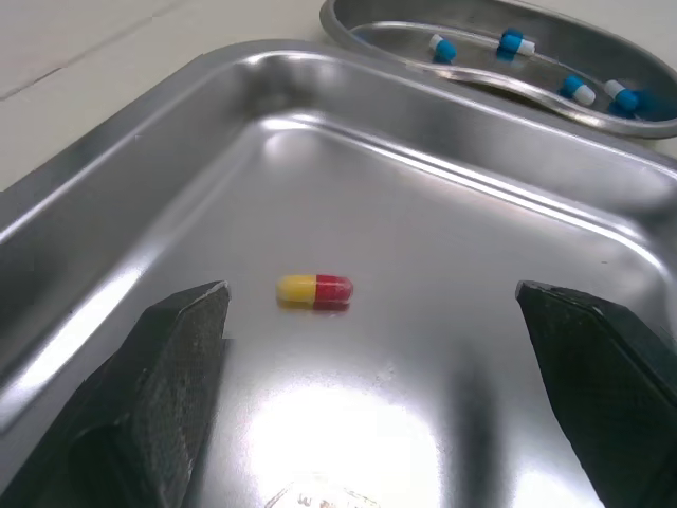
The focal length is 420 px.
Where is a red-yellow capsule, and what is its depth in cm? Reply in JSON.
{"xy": [311, 290], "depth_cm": 11.4}
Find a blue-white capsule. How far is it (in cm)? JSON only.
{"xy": [626, 100], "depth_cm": 21.3}
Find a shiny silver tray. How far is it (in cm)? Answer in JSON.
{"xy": [278, 159], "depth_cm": 15.8}
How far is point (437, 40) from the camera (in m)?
0.230
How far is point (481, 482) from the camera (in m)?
0.094
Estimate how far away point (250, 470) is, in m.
0.089
